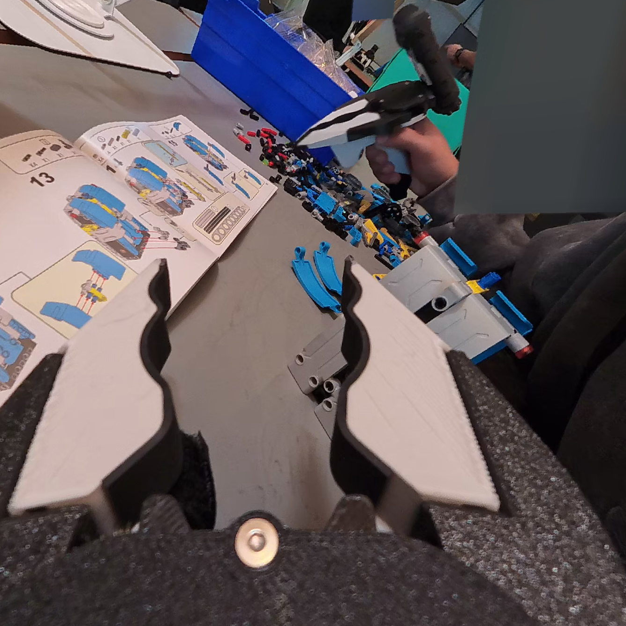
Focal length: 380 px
(1) How far does the camera sit from the point at (180, 16)?
Solution: Somewhere near 0.660 m.
(2) For this photo, is the point at (219, 308) or the point at (313, 120) closer to the camera?
Solution: The point at (219, 308) is closer.
(3) Report the depth difference of the point at (531, 251) with respect to the point at (72, 358).
Solution: Something like 0.434 m.
(4) What distance is the point at (471, 288) from the camera at?
Solution: 0.201 m or so.
(5) how far the point at (471, 288) from the point at (180, 16)
Solution: The distance is about 0.788 m.
(6) How far is the point at (335, 296) from where the picture was taken?
Solution: 0.350 m from the camera.
